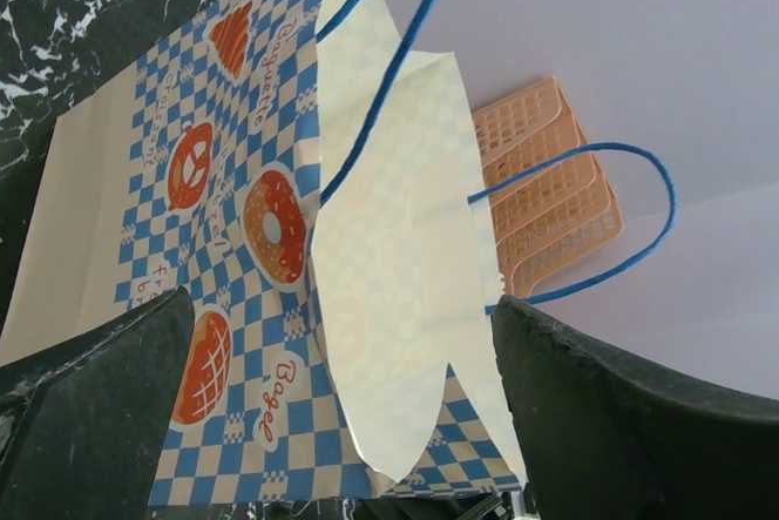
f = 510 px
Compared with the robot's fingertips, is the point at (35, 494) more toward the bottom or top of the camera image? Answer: Bottom
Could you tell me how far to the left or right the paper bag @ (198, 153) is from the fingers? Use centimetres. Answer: Left by 7.0 cm
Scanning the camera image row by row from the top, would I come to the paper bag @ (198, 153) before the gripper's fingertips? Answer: Yes
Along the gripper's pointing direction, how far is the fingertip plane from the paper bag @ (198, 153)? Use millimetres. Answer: 108 mm
